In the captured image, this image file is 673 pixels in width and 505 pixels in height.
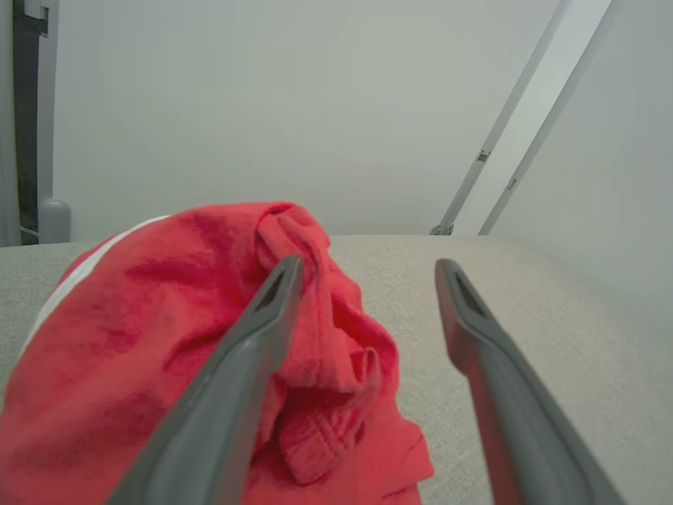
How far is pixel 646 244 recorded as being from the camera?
0.66 metres

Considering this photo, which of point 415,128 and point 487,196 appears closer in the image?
point 415,128

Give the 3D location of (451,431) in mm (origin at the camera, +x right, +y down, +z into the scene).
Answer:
(84, 130, 242)

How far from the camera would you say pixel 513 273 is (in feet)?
1.75

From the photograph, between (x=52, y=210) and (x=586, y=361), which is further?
(x=52, y=210)

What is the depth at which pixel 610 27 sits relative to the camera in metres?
0.74

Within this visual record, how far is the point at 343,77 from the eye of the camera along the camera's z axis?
67.0 centimetres

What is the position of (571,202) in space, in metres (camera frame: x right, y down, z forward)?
(0.576, -0.123, 0.781)

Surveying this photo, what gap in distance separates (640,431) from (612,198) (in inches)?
23.29

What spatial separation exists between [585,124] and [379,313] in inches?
31.83

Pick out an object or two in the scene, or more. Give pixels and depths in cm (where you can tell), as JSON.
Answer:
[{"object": "red clothing", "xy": [156, 330]}, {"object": "seat", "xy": [556, 337], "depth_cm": 40.8}]

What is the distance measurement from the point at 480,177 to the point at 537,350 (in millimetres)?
886

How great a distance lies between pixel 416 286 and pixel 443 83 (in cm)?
63.4

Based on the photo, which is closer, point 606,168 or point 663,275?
point 663,275

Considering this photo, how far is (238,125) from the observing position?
0.62 m

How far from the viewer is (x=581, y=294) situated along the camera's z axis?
1.843 ft

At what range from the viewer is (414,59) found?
0.73m

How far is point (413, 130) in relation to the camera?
851mm
